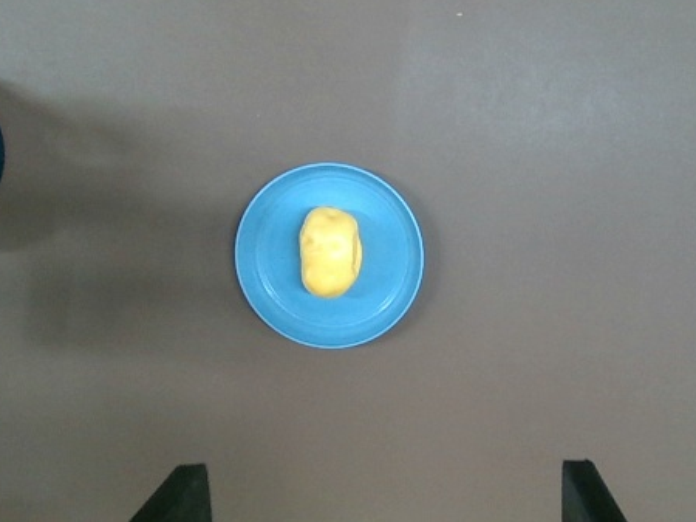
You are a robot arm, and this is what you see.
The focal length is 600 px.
- For a close-range photo scan at the same distance, which of the blue plate @ 345,321 or the yellow potato would take more shots to cover completely?
A) the yellow potato
B) the blue plate
- B
- If a slot were just wide enough for the yellow potato to pass through, could the blue plate @ 345,321 pass through it too?
A) no
B) yes
- A
